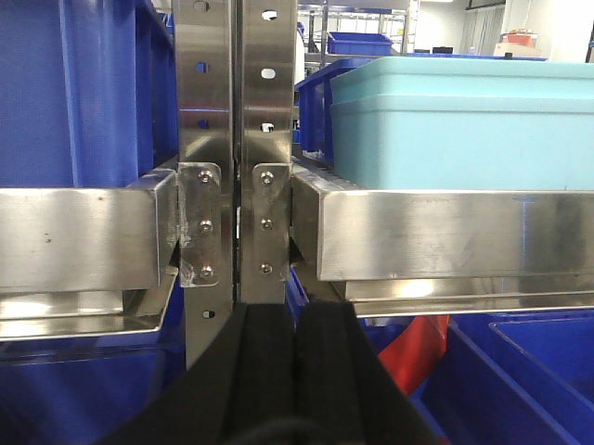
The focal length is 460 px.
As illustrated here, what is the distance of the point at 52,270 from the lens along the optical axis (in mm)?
308

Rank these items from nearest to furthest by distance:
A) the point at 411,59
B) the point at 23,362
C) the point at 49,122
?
the point at 49,122
the point at 411,59
the point at 23,362

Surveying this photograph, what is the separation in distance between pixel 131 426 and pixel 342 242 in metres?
0.297

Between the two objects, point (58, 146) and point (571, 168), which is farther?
point (571, 168)

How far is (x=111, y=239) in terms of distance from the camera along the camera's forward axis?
0.313 m

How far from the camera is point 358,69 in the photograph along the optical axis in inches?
20.20

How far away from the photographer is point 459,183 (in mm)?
395

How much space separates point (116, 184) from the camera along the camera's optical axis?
35.3cm

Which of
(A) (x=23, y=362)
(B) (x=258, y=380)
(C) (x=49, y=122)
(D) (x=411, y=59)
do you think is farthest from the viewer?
(A) (x=23, y=362)

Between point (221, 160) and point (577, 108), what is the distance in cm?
33.2

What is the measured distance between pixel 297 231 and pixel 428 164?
0.416 feet

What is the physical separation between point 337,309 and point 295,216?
0.280 m

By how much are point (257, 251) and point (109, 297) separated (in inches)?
4.89

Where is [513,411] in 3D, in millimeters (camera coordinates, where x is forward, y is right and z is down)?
(804, 394, 364)

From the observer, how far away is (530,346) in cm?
93.0

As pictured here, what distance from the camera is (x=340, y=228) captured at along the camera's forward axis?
35.7 cm

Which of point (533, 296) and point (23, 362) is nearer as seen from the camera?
point (533, 296)

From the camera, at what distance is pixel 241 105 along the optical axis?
39.2 centimetres

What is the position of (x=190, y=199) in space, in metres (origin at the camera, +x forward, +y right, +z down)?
(0.349, -0.073, -0.002)

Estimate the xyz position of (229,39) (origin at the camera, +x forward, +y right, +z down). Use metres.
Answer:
(0.385, -0.048, -0.136)

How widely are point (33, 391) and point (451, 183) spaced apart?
814 mm

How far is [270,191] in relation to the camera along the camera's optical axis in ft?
1.237

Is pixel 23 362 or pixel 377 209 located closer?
pixel 377 209
